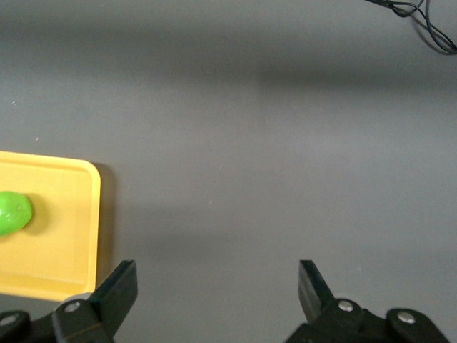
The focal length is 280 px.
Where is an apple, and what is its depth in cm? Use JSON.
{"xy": [14, 213], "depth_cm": 47.4}
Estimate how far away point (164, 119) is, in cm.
49.2
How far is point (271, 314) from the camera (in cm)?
50.8
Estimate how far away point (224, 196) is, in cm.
49.6
